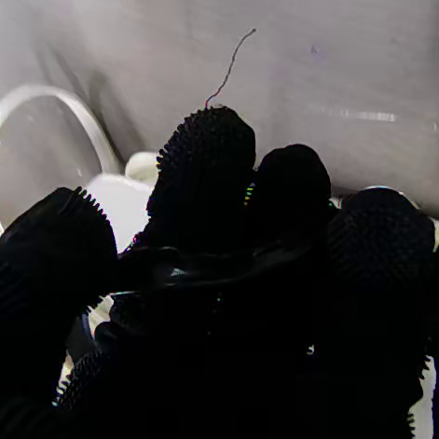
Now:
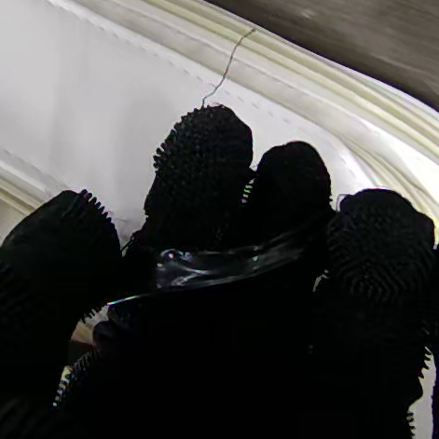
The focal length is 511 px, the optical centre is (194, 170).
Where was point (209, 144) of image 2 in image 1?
on the gripper
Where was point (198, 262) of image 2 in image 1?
moved
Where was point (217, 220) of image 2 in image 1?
on the gripper
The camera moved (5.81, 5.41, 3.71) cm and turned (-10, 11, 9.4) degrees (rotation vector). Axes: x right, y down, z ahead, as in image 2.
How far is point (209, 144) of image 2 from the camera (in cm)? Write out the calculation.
In image 1: it moves with the camera, so can't triangulate
Depth by eye ≈ 11.0 cm
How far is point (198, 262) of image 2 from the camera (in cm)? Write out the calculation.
In image 1: it moved, so can't triangulate
Depth by eye ≈ 10.4 cm
